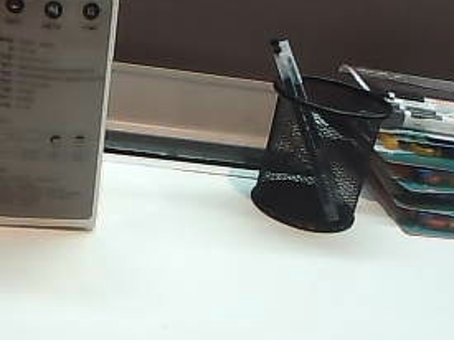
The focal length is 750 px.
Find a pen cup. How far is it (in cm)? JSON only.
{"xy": [321, 139], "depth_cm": 55.3}
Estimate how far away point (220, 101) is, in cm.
73.4
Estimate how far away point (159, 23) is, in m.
0.73
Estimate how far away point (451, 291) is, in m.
0.52
